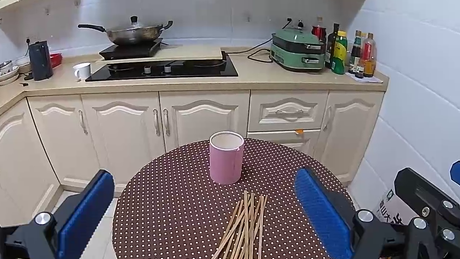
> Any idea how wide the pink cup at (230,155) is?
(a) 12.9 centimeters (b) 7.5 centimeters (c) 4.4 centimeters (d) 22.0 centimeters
(b)
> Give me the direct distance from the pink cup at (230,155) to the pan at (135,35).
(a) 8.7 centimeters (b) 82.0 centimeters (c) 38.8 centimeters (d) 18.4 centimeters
(b)
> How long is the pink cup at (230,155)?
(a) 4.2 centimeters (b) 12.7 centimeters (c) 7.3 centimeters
(b)
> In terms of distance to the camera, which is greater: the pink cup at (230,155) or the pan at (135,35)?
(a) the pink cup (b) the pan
(b)
